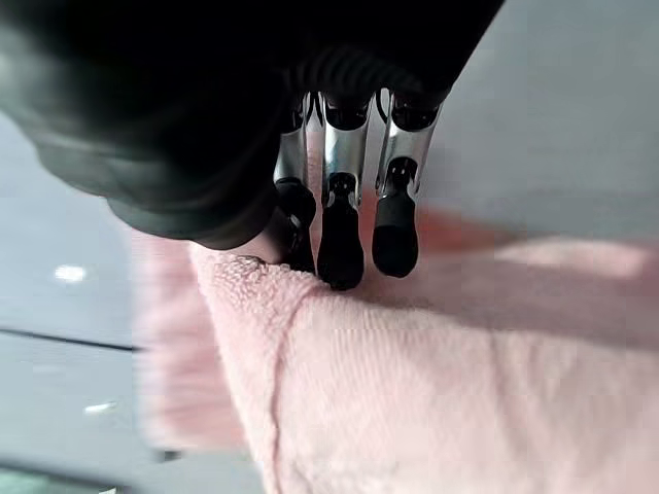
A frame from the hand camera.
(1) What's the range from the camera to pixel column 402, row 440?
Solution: 4.1in
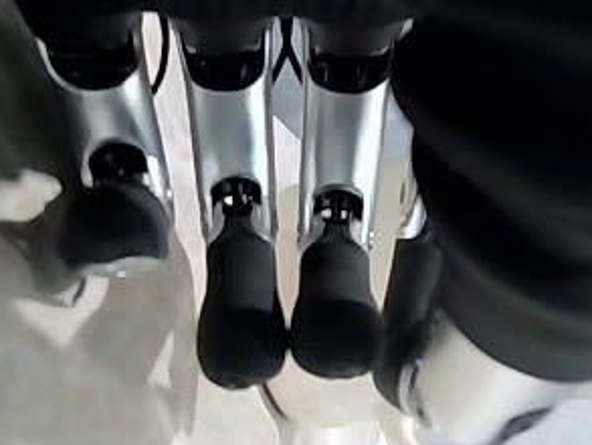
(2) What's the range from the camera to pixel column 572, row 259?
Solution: 2.6in
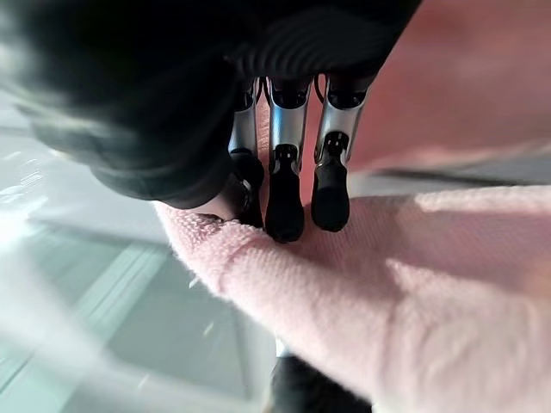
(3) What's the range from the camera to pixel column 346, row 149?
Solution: 5.3in
